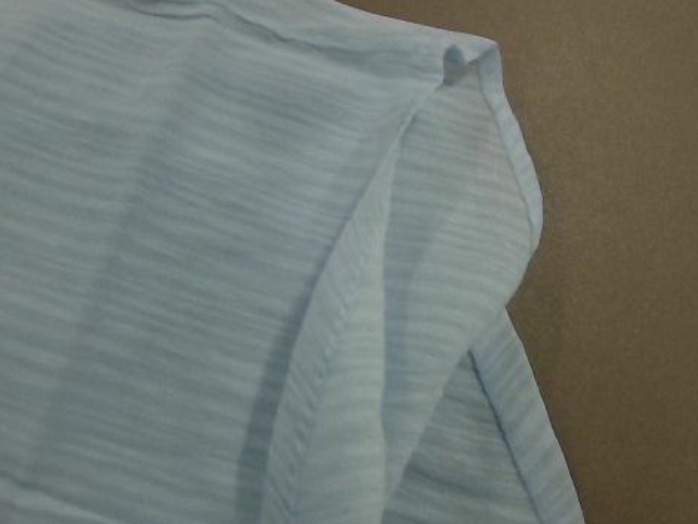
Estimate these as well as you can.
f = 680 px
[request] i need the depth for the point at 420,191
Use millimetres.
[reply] 199 mm.
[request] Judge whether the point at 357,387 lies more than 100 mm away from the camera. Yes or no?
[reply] Yes.
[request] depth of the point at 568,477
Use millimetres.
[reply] 180 mm.
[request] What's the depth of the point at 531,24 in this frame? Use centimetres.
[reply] 22.5 cm.
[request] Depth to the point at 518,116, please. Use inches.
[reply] 8.4 in.
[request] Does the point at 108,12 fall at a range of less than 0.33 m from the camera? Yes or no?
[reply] Yes.
